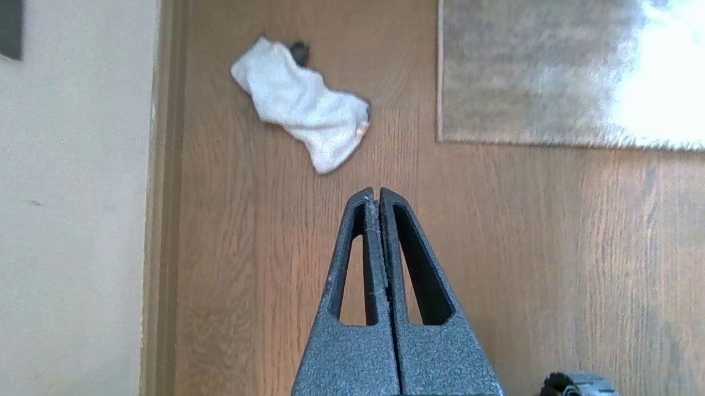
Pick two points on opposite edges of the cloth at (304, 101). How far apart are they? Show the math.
Actual span ≈ 22.2 cm
Endpoints: (249, 50), (355, 148)
Apparent span = √((355 - 249)² + (148 - 50)²) = 144 px
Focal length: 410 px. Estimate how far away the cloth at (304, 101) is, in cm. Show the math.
Distance = focal length × actual span / apparent span = 410 × 22.2 / 144 = 63.2 cm
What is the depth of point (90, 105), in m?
0.419
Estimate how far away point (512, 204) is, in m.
0.635
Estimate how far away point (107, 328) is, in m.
0.473
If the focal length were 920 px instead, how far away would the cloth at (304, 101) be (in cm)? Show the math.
Distance = focal length × actual span / apparent span = 920 × 22.2 / 144 = 141.8 cm
